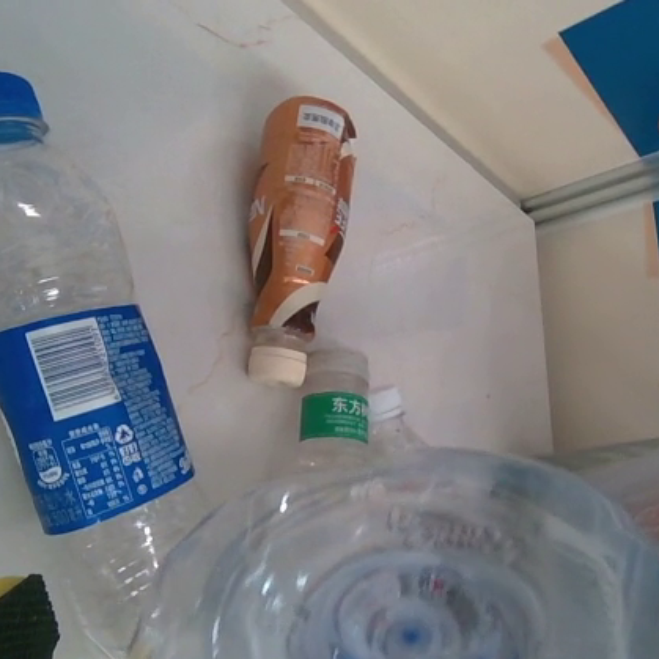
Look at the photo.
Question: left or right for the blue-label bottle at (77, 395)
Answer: Left, judging by the image.

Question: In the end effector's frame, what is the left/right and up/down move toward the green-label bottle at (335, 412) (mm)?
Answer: Go 8 mm left and 97 mm down.

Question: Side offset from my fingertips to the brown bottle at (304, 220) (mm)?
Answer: From here, 25 mm left.

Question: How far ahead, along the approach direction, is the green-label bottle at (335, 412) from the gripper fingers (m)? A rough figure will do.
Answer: 0.24 m ahead.

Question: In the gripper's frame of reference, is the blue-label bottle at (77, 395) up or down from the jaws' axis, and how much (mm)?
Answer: Go 30 mm down.

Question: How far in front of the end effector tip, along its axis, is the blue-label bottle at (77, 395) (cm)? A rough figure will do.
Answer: Close to 13 cm.

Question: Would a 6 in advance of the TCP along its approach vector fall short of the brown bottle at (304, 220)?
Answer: Yes.

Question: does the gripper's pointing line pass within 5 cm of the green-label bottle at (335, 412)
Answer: No.

